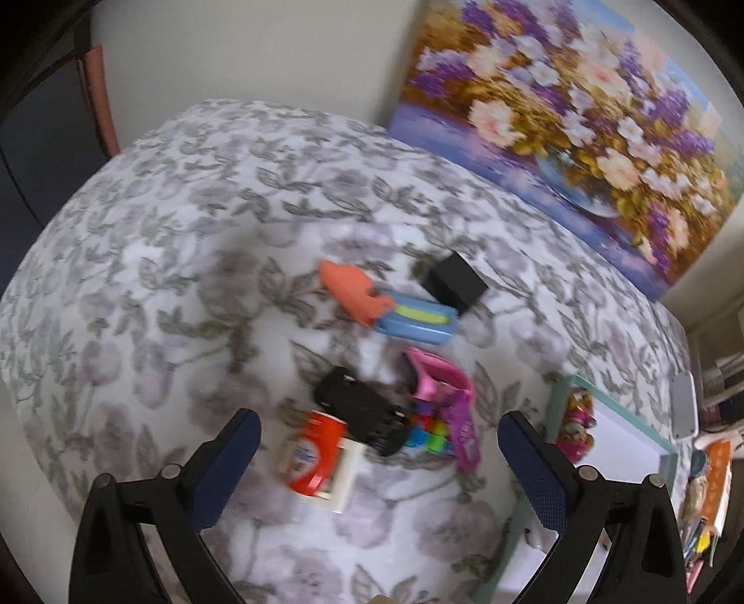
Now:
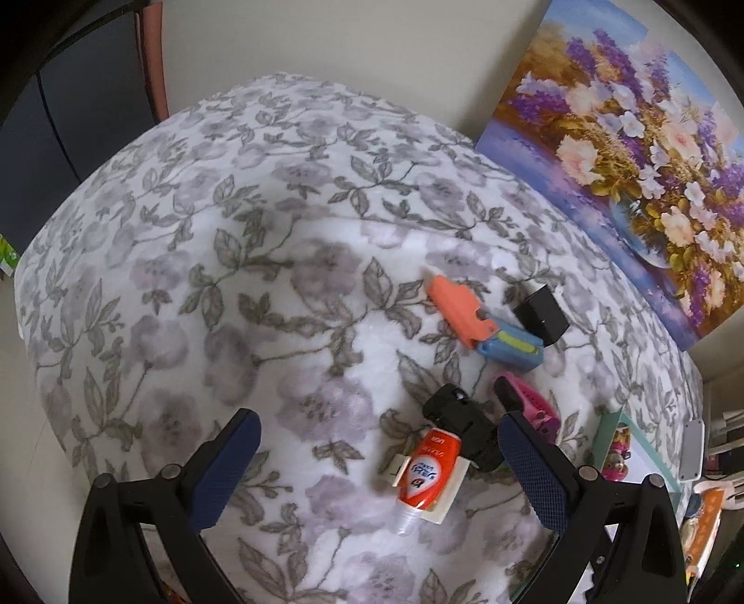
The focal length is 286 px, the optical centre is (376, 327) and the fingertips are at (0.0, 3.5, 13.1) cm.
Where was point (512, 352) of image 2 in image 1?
[416, 326]
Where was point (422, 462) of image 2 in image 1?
[300, 445]
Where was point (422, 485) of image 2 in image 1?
[303, 469]
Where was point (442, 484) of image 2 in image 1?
[326, 468]
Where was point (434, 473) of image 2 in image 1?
[312, 456]
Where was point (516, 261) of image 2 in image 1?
[422, 233]
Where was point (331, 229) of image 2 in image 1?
[232, 239]
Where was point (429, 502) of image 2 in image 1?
[316, 488]
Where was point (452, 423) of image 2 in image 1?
[341, 406]
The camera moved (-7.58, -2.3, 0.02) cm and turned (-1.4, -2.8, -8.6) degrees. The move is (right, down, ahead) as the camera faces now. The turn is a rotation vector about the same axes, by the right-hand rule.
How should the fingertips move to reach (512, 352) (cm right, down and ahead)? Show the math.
Same point in image 1: (416, 326)
Lens distortion: too large to triangulate
Estimated depth ≈ 23.0 cm
Right of the camera ≈ 11.8 cm
Down from the camera ≈ 2.2 cm
Offset = (right, down, depth) − fingertips = (11.8, 2.2, 23.0) − (0.0, 3.5, 13.1) = (11.8, -1.3, 9.9) cm
Between the fingers? no
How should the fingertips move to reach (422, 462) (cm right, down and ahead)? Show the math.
Same point in image 1: (300, 445)
Lens distortion: too large to triangulate
Estimated depth ≈ 16.2 cm
Right of the camera ≈ 2.9 cm
Down from the camera ≈ 8.4 cm
Offset = (right, down, depth) − fingertips = (2.9, 8.4, 16.2) − (0.0, 3.5, 13.1) = (2.9, 4.9, 3.1) cm
Between the fingers? no
